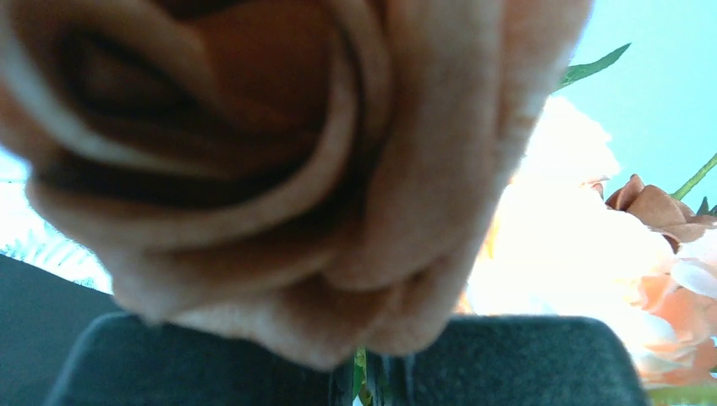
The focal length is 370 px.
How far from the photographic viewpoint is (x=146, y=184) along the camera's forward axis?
5.6 cm

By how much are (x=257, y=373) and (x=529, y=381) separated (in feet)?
0.075

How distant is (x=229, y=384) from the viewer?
0.030m

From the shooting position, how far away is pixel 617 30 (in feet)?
1.277

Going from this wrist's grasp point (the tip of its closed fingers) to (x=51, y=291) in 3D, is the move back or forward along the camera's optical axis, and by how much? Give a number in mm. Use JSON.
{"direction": "forward", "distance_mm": 299}

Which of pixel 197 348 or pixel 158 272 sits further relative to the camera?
pixel 158 272

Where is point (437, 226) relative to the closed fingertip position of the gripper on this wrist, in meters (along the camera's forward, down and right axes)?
(-0.097, -0.016, 0.012)

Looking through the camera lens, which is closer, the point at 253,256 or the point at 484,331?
the point at 484,331

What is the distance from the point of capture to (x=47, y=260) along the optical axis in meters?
0.482

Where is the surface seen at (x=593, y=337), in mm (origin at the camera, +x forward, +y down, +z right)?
(32, 12, 21)

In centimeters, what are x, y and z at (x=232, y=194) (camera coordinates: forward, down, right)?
(5.6, -0.2, -2.0)

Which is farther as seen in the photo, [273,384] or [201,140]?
[201,140]

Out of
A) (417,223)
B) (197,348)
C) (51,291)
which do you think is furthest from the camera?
(51,291)

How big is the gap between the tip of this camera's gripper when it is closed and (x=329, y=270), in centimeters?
9.3

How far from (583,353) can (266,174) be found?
0.150ft

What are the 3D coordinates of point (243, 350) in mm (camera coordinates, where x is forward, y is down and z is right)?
(32, 13, -10)

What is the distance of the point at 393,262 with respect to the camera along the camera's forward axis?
0.055 metres

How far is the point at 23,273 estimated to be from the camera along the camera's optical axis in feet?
1.501

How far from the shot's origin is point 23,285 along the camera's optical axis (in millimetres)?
447

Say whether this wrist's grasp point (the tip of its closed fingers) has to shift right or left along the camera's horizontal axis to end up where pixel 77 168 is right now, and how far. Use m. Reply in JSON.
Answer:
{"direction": "left", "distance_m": 0.041}

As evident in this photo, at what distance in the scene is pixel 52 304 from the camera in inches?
17.20

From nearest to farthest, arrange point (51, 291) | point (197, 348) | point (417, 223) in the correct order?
point (197, 348) < point (417, 223) < point (51, 291)

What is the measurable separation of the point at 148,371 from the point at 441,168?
40 mm

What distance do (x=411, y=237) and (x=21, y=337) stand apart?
54.1cm

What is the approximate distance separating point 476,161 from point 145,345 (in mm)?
43

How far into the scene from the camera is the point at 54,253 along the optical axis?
1.609 feet

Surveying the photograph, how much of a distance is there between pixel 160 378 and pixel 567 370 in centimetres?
3.4
